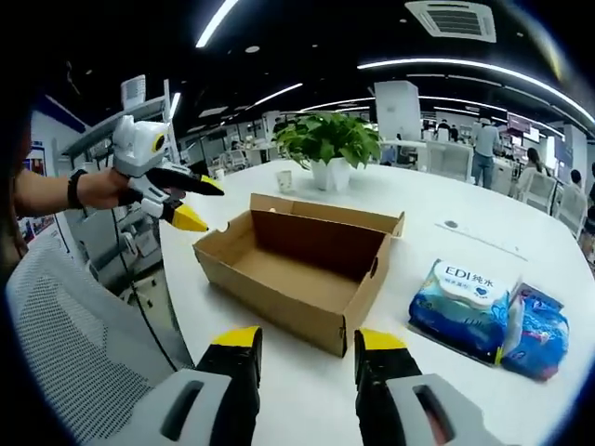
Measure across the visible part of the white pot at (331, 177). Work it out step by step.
True span: about 13.6 cm
Edge pixels: (313, 174), (349, 174)
Apparent span = 349 - 313 = 36 px
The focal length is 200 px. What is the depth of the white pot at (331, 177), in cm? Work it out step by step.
Depth = focal length * true span / apparent span = 200 * 13.6 / 36 = 75.6 cm
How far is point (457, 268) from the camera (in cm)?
21.0
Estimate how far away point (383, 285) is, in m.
0.294
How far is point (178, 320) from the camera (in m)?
0.266
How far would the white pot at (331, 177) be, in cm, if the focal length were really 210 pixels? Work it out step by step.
Depth = focal length * true span / apparent span = 210 * 13.6 / 36 = 79.3 cm
